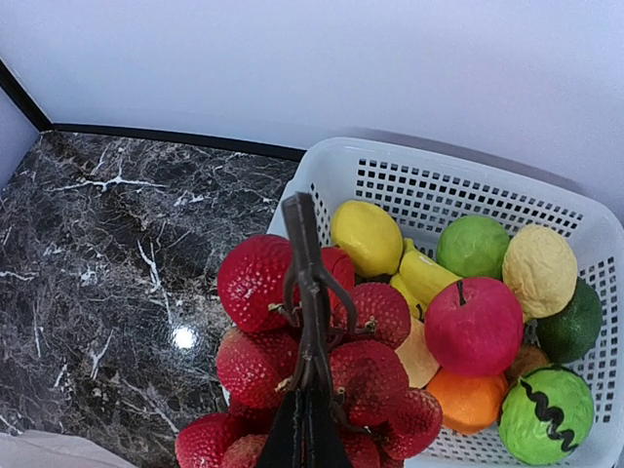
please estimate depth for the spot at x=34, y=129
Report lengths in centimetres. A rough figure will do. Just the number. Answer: 60
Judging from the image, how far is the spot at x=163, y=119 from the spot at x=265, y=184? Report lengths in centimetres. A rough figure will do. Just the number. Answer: 23
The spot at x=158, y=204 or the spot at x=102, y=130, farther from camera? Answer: spot at x=102, y=130
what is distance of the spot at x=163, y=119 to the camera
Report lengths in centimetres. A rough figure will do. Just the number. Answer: 50
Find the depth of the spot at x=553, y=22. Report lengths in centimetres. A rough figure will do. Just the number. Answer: 19
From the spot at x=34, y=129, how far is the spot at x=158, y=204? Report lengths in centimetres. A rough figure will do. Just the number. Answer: 52
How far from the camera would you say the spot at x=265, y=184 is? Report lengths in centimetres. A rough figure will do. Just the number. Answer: 43
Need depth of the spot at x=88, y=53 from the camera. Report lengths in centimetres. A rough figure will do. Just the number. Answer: 39
